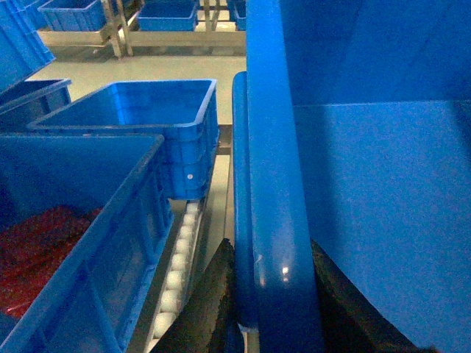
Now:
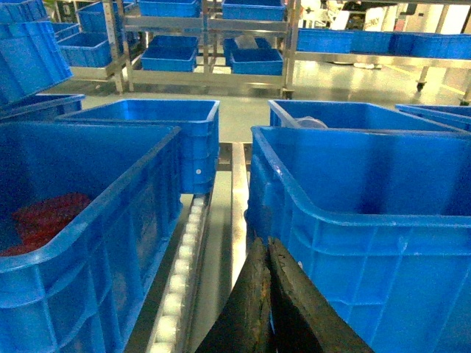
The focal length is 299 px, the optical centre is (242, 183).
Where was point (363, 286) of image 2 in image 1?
out of view
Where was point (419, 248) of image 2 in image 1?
out of view
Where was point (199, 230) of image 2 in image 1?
[191, 247]
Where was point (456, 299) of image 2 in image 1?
out of view
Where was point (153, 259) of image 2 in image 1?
[137, 296]
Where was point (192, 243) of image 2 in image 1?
[182, 267]
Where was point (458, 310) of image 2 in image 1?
out of view
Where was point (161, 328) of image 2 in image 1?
out of view
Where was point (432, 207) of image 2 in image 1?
hidden
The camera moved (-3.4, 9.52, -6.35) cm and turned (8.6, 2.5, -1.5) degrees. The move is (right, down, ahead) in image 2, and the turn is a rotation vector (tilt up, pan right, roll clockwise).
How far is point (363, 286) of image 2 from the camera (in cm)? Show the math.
Same point in image 1: out of view, so can't triangulate
Estimated depth ≈ 23.3 cm
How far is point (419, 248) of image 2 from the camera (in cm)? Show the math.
Same point in image 1: out of view, so can't triangulate
Estimated depth ≈ 22.3 cm
